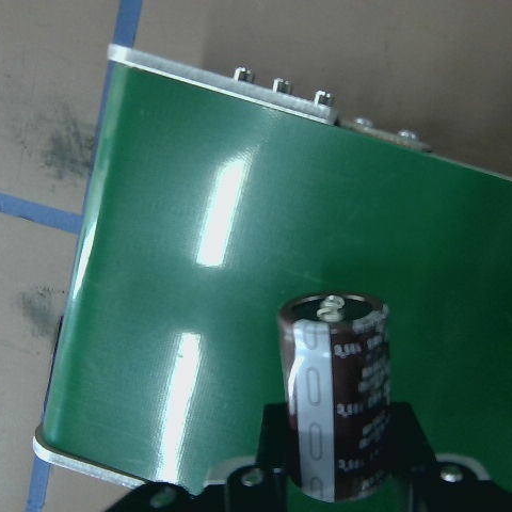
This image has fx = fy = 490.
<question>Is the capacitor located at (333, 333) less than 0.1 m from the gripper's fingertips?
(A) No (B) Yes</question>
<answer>B</answer>
